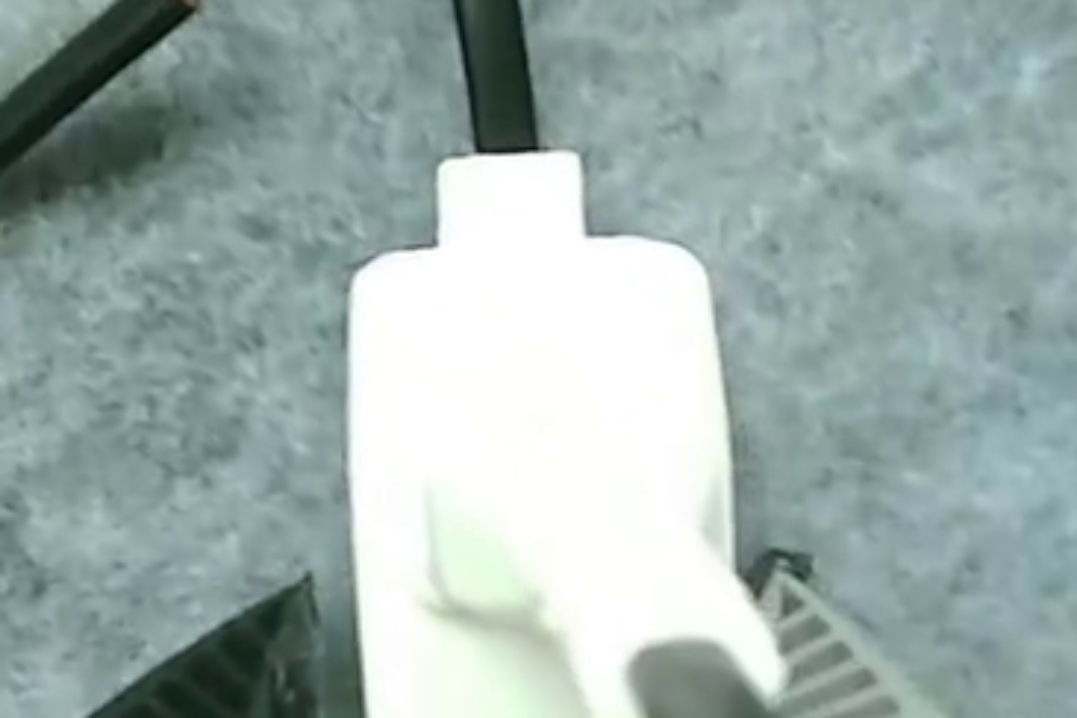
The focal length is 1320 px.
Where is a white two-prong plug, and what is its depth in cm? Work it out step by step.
Location: (539, 445)
Opposite edges: (355, 522), (731, 490)
Span in pixels = √((731 - 355)² + (522 - 490)²) = 377 px
Real span ≈ 2.8 cm
Depth = focal length · real span / span in pixels = 1320 · 2.8 / 377 = 9.8 cm
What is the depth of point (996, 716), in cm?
11.9
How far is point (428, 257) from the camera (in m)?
0.103
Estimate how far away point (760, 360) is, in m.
0.115
